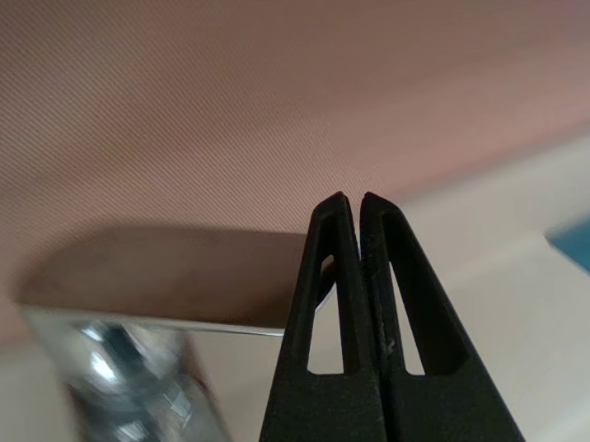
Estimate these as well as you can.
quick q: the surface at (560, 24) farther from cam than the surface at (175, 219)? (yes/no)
Yes.
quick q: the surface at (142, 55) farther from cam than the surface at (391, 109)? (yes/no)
No.
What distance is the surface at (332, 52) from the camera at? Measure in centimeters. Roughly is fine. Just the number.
26
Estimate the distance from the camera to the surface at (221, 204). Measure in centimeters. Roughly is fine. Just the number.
28
